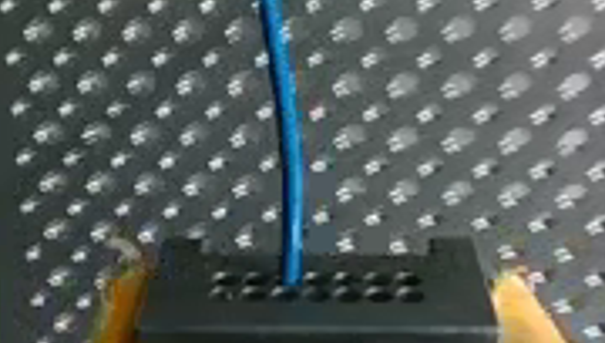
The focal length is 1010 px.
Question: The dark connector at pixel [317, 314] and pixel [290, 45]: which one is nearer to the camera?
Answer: That would be the dark connector at pixel [317, 314].

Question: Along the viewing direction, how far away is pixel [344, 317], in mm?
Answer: It's 114 mm away.

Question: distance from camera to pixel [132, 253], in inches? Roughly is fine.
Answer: Its depth is about 16 in.

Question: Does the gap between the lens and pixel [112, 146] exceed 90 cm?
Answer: no

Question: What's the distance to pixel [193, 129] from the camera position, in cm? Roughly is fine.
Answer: It's about 39 cm away.

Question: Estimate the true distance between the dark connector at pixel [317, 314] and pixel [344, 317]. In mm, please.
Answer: Estimated: 3 mm.

